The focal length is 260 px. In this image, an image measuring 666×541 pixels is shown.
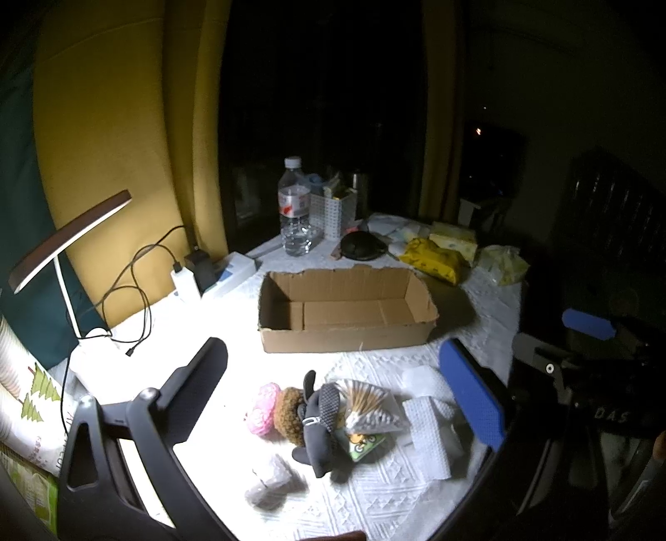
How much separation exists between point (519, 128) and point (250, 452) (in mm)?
2289

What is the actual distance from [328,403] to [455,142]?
100.1cm

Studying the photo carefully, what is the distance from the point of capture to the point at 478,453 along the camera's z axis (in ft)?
0.746

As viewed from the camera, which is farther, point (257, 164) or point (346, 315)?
point (257, 164)

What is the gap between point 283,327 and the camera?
1.315ft

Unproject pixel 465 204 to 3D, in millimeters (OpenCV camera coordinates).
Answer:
(658, -313, 1112)

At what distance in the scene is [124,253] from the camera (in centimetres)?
30.8

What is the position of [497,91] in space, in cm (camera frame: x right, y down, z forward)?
(128.3, -137.0, 130.1)

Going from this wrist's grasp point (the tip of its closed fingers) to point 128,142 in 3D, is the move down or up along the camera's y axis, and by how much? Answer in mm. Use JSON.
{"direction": "up", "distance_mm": 205}

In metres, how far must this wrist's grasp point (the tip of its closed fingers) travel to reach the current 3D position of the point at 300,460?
0.214

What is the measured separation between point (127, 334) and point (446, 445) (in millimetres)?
521

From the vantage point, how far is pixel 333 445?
0.225 m

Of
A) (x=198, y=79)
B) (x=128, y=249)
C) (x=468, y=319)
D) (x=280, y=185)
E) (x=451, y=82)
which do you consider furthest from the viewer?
(x=451, y=82)

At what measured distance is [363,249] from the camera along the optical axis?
55.3 centimetres

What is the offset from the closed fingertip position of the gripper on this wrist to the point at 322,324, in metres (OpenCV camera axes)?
(-0.015, 0.058, 0.285)

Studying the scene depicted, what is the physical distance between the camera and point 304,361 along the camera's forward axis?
0.356 m

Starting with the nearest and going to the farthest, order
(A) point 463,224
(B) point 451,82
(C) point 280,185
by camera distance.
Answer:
1. (C) point 280,185
2. (B) point 451,82
3. (A) point 463,224

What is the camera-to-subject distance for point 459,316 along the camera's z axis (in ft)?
1.443

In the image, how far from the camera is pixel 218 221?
0.449 meters

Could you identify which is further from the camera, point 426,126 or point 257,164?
point 426,126

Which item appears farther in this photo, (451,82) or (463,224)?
(463,224)

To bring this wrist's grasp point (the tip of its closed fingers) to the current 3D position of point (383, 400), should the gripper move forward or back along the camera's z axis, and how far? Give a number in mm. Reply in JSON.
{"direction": "forward", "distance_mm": 136}

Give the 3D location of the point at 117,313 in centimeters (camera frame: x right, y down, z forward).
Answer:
(-39.1, 8.3, 33.8)

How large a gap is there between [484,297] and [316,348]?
0.378m

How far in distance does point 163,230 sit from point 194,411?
14.80 inches

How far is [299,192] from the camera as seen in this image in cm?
49.6

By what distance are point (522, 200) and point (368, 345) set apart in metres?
2.015
